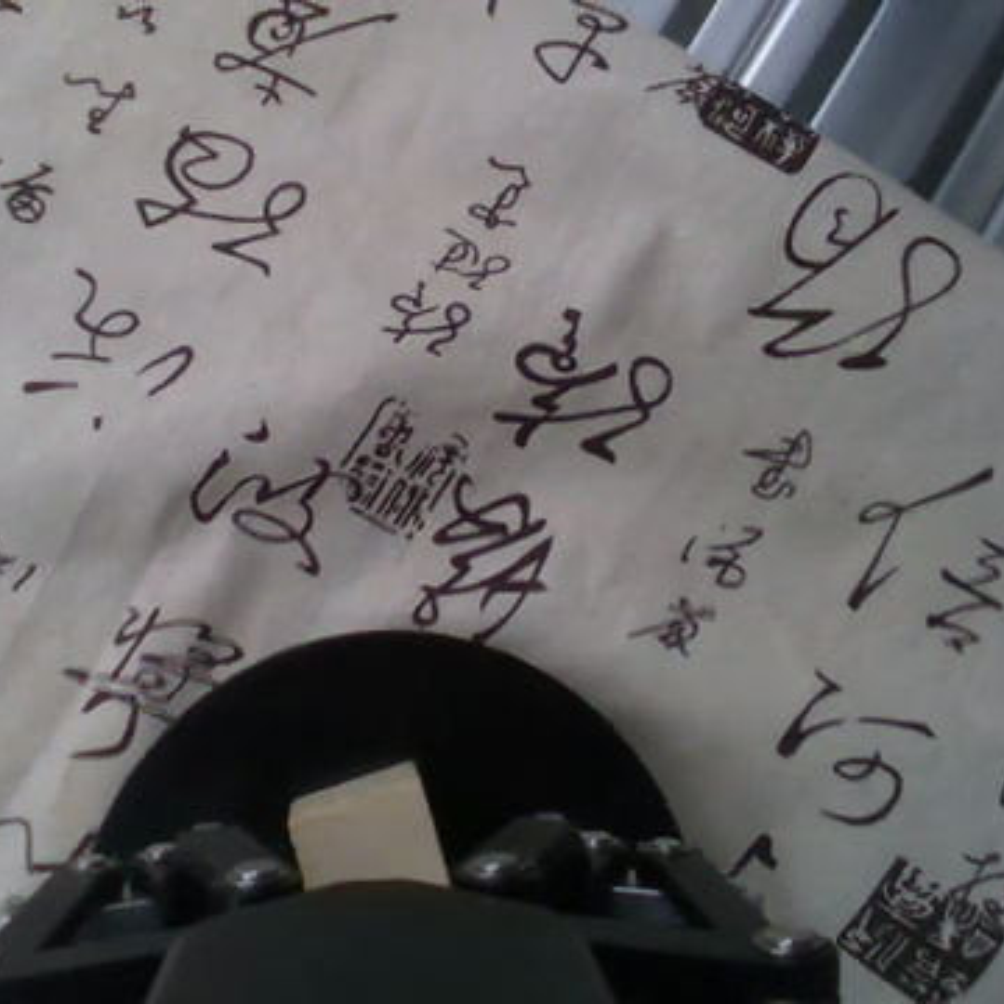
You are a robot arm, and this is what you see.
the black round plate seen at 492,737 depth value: 30.5 centimeters.
